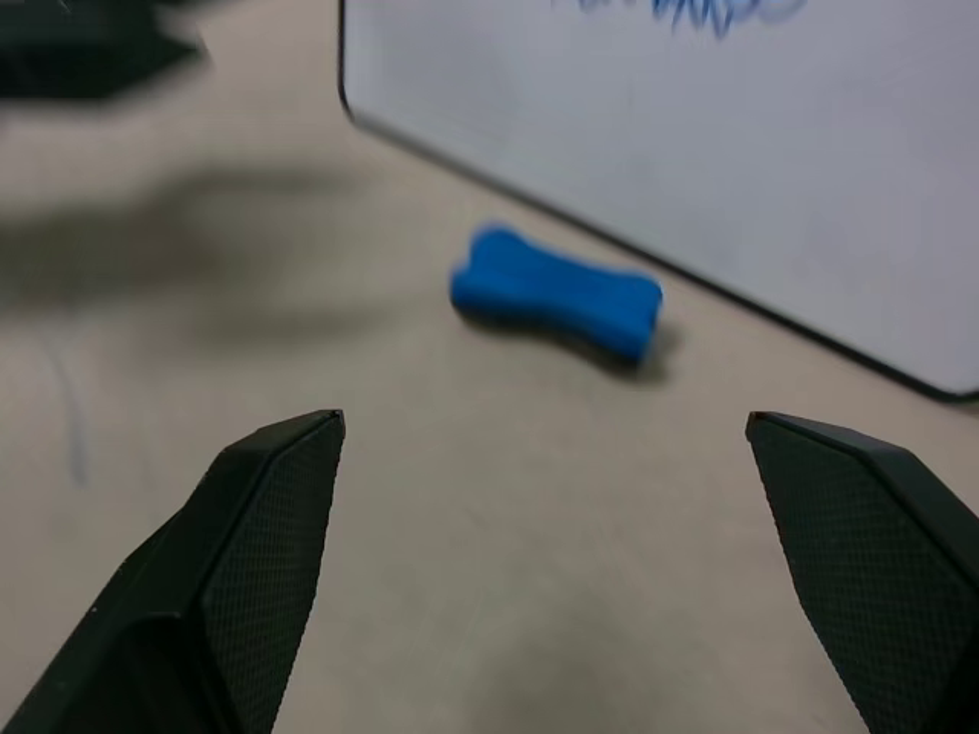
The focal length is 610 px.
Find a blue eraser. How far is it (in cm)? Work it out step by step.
Pixel: (514, 282)
Edges: (463, 264), (656, 321)
Span in pixels = √((656 - 463)² + (321 - 264)²) = 201 px
True span ≈ 6.5 cm
Distance from the camera = focal length × true span / span in pixels = 610 × 6.5 / 201 = 19.7 cm
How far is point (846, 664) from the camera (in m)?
0.074
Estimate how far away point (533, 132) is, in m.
0.233
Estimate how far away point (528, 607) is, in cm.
15.1
